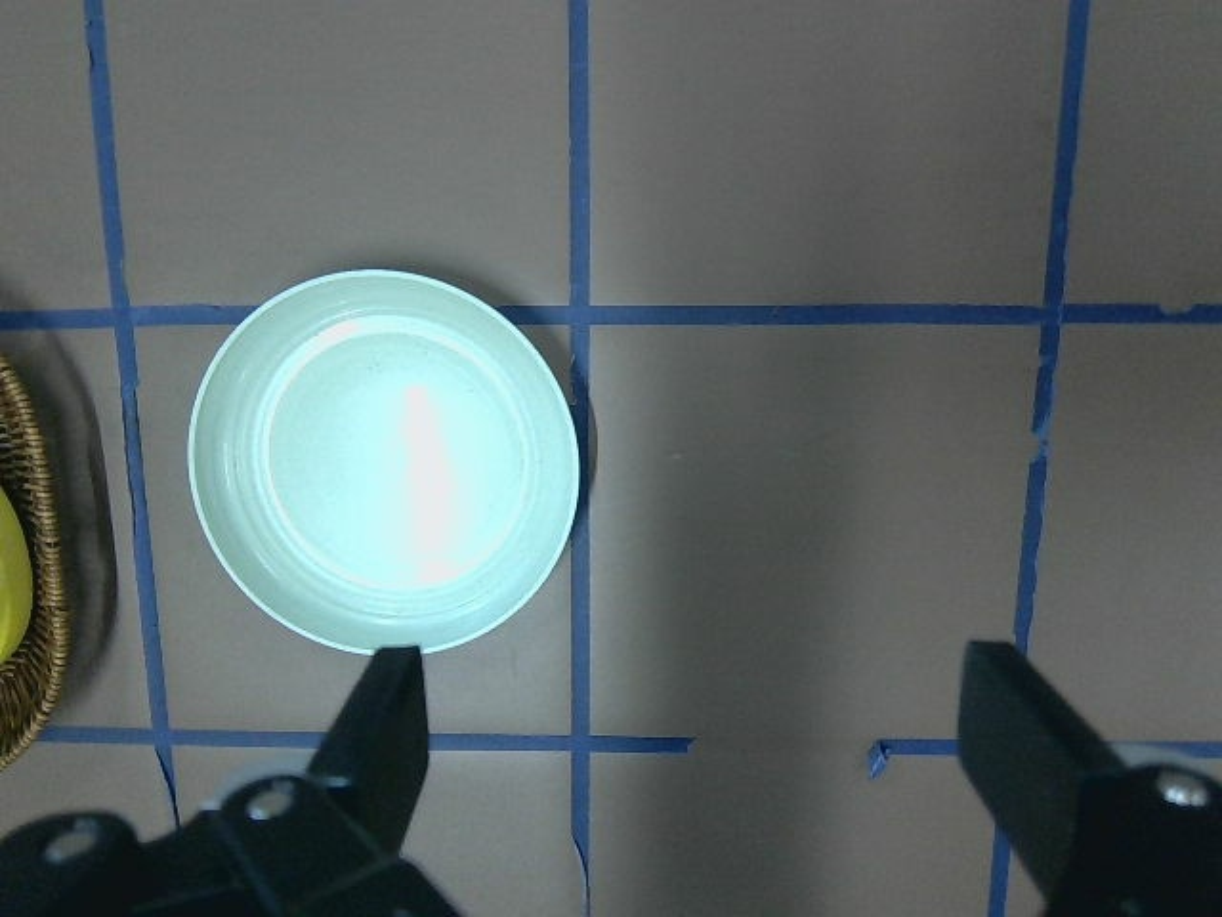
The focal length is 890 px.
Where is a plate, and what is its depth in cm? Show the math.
Location: (384, 444)
Edges: (189, 461), (577, 461)
Span in pixels = 577 − 189 = 388 px
Real span ≈ 19.7 cm
Distance = focal length × real span ÷ span in pixels = 890 × 19.7 ÷ 388 = 45.2 cm
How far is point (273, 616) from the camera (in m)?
0.468
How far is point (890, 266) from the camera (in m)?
0.449
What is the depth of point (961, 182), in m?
0.440
